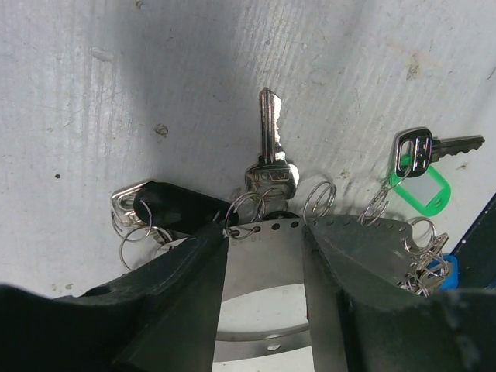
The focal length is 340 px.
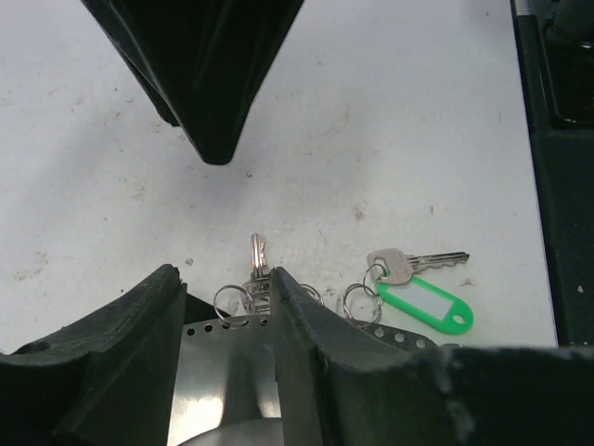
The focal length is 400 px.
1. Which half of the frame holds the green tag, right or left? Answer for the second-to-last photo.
right
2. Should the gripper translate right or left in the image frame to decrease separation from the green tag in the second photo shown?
right
